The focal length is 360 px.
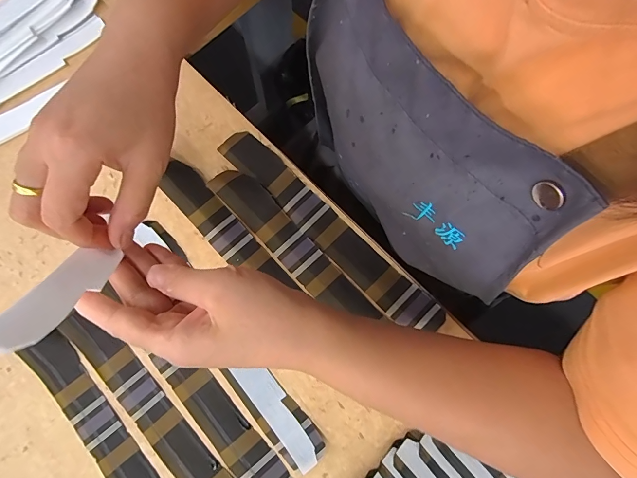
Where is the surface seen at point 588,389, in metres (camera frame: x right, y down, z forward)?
(0.147, 0.083, 0.205)

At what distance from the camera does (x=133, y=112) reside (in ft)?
0.62

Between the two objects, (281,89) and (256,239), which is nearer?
(256,239)

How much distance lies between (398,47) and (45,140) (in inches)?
7.21

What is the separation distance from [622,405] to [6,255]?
0.47 m

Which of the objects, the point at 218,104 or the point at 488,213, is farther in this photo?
the point at 218,104

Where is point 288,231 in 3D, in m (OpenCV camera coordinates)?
(-0.029, -0.007, 0.342)

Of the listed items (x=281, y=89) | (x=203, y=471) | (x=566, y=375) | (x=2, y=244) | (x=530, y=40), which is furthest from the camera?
(x=281, y=89)

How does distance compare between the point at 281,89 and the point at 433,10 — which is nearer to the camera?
the point at 433,10

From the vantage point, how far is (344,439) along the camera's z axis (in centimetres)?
31.1

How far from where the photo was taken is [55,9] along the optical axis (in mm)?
362

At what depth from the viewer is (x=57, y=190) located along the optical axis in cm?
17.4

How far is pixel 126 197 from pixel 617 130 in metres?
0.24

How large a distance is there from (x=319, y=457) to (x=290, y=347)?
0.17 m

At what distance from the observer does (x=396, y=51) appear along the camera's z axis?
0.635 feet

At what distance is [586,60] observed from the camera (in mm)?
158

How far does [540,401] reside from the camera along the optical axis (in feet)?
0.70

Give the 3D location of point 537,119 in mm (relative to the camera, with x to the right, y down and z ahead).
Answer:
(104, -56, 177)

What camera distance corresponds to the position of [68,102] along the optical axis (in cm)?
17.8

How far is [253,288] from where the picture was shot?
18.2cm

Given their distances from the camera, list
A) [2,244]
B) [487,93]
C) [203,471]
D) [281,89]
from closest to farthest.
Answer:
[487,93], [203,471], [2,244], [281,89]

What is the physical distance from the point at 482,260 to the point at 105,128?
0.723 ft

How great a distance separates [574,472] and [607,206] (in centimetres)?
16.1
